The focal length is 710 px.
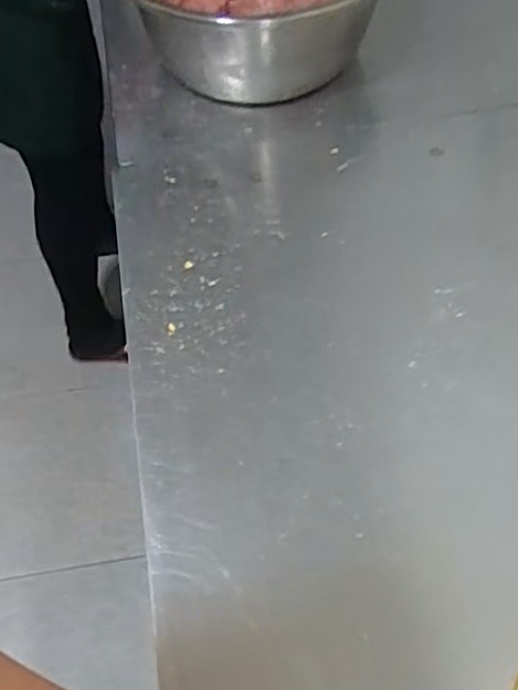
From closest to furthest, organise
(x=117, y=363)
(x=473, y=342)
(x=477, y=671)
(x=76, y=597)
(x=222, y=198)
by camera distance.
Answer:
1. (x=477, y=671)
2. (x=473, y=342)
3. (x=222, y=198)
4. (x=76, y=597)
5. (x=117, y=363)

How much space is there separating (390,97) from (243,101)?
0.149 m

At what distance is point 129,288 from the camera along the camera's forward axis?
24.61 inches

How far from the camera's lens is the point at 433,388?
22.03 inches

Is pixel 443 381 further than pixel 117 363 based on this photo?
No

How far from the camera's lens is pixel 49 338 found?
5.023 ft

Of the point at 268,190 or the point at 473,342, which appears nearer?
the point at 473,342

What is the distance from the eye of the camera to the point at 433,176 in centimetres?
68.3

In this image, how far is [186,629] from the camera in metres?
0.458

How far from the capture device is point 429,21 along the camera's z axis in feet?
2.602

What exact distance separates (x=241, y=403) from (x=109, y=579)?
826mm

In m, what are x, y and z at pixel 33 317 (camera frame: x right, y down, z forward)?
(-0.502, -0.060, 1.577)

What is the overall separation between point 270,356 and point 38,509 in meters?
0.936

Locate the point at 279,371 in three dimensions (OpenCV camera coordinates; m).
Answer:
(0.017, 0.022, 0.576)

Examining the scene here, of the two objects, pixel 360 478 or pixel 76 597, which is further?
pixel 76 597

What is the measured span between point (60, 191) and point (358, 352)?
3.439ft

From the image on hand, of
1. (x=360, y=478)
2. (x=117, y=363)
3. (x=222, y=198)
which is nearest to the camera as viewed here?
(x=360, y=478)

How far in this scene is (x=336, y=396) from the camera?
22.02 inches

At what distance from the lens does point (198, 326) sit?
60.3 centimetres

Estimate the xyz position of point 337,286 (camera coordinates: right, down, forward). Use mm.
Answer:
(67, -49, 618)

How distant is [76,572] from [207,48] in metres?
0.946

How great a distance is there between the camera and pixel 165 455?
1.755 ft

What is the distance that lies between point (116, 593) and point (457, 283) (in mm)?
890
